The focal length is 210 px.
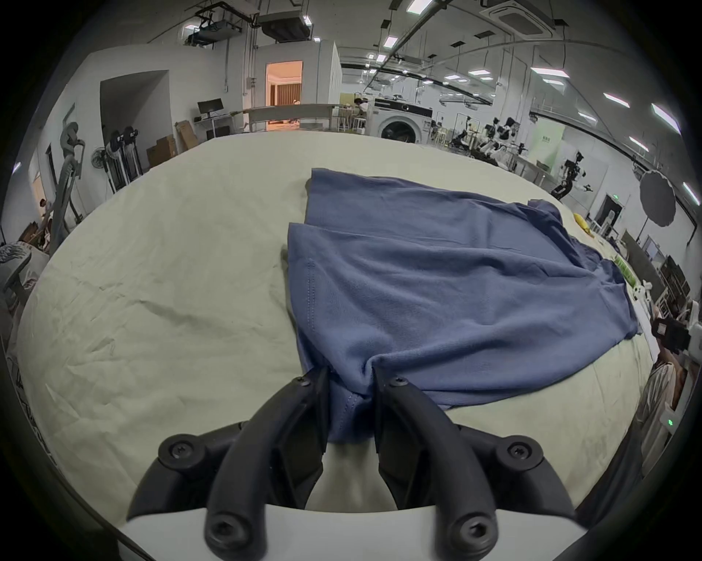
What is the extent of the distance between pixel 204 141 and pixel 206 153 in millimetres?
5763

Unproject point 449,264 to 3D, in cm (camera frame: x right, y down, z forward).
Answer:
(9.0, -1.6, 17.7)

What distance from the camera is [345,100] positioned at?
5098mm

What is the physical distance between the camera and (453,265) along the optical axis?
178 millimetres

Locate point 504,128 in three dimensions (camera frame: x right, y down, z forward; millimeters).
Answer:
(3480, -3468, 2973)

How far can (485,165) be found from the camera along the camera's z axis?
0.736 m

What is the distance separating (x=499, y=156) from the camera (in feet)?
11.410

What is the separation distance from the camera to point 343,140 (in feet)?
1.982

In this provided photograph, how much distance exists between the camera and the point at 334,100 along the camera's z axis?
4932 mm

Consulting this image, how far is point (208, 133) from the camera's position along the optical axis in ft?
11.931

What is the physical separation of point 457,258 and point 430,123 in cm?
216.0

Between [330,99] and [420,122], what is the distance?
5.299 metres

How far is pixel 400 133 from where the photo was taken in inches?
66.85

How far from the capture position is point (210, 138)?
3.720 metres

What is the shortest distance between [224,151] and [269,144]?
13.9 centimetres

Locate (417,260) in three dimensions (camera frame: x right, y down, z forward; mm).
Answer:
(58, -18, 175)

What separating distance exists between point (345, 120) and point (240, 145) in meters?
6.249

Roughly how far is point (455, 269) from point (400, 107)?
208.4 centimetres
